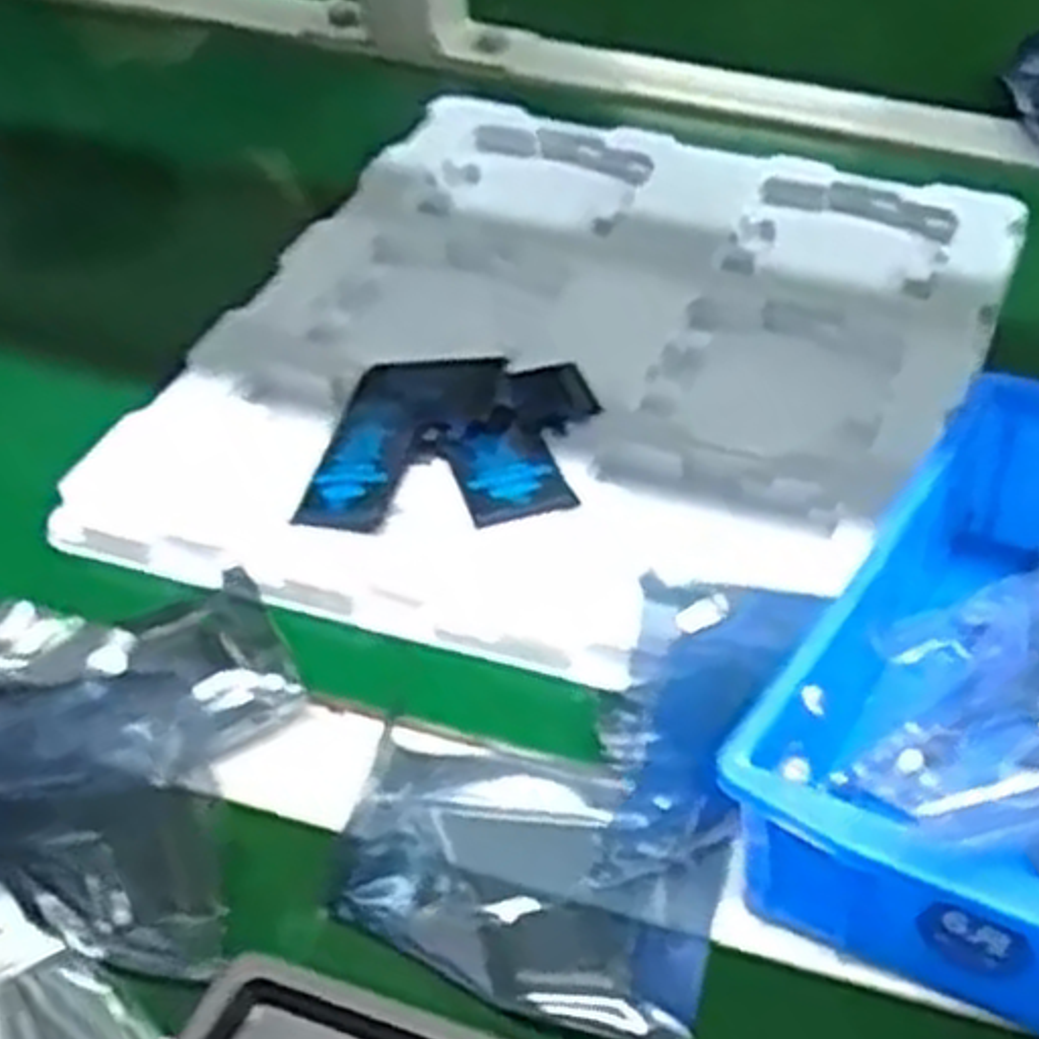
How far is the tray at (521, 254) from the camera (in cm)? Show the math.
Edges: (47, 533), (1025, 211)
Actual span: about 39.3 cm
Apparent span = sqrt((1025 - 47)^2 + (533 - 211)^2) = 1030 px
Focal length: about 1470 px
Distance from the camera = focal length * actual span / apparent span = 1470 * 39.3 / 1030 = 56.1 cm
